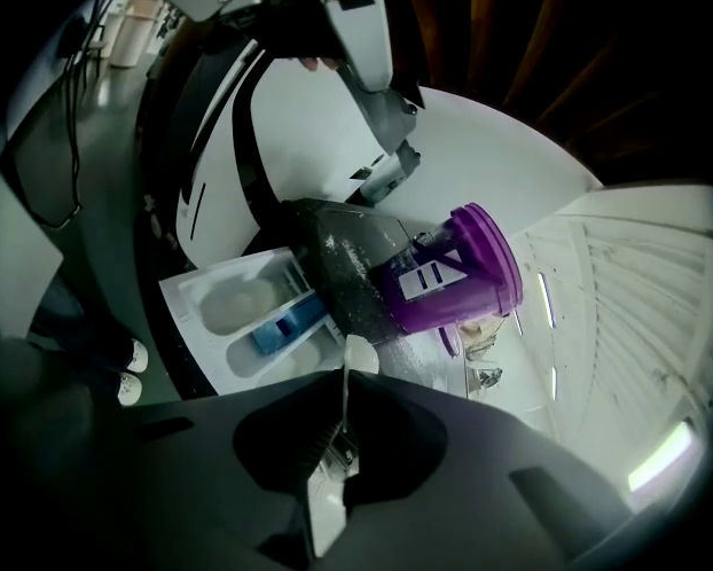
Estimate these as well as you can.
What's the camera depth reading for the blue insert at x=282, y=328, in cm?
17.6 centimeters
The point at x=447, y=260 is less than 40 centimeters from camera, true? Yes or no?
yes
Checking: how far is the point at x=416, y=198 from my camera right now, in cm?
132.3 centimeters
what depth is the point at x=448, y=200 at
Use cm.
122.8 centimeters
Which has more distance from the camera: the point at x=255, y=352 or the point at x=400, y=177?
the point at x=400, y=177
